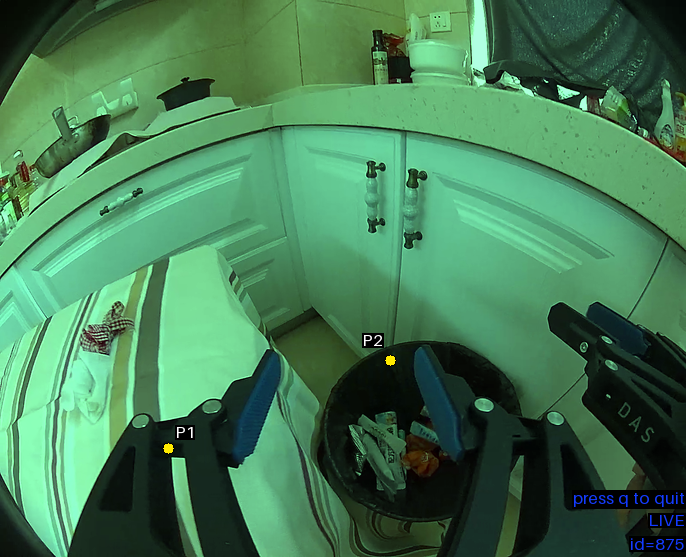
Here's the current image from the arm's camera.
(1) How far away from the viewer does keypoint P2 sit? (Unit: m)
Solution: 0.390 m from the camera.
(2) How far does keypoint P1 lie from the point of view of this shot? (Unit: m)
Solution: That's 0.057 m.
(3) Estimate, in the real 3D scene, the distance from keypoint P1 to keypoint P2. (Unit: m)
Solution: Roughly 0.360 m in a straight line.
